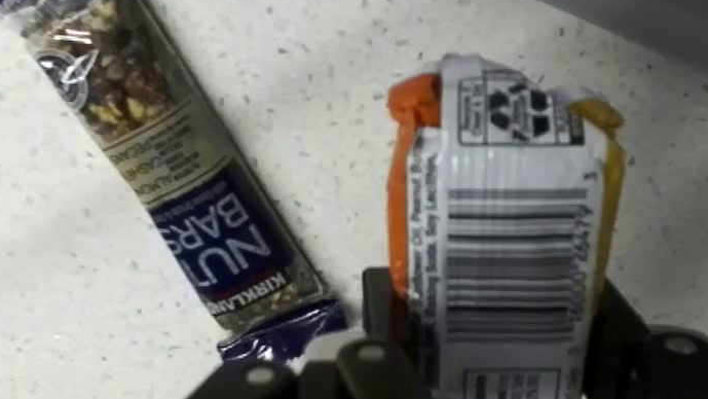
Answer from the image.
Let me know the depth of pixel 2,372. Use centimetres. About 28.8 cm
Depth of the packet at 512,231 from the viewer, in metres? About 0.137 m
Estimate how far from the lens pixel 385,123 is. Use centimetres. About 23.7 cm
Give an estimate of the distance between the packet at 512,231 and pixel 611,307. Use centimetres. About 2.9 cm
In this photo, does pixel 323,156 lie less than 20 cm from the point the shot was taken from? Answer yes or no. No
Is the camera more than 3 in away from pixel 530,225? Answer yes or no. Yes
